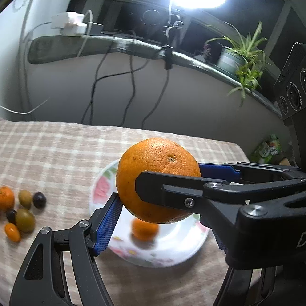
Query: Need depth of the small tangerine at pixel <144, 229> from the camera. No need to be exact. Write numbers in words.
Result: One hundred fifty-seven millimetres
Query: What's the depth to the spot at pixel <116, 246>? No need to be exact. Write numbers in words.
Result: One hundred thirty-seven millimetres
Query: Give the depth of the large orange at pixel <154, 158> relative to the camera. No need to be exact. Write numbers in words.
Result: One hundred millimetres
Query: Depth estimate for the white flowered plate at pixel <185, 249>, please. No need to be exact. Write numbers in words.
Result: One hundred fifty-six millimetres
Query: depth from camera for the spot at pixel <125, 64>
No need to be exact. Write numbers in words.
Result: Three hundred forty-one millimetres
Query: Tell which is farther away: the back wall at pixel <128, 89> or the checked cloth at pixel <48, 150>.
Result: The back wall
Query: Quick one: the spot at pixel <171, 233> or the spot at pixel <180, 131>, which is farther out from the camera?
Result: The spot at pixel <180, 131>
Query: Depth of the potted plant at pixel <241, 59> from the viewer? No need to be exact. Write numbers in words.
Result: Three hundred fifty-nine millimetres
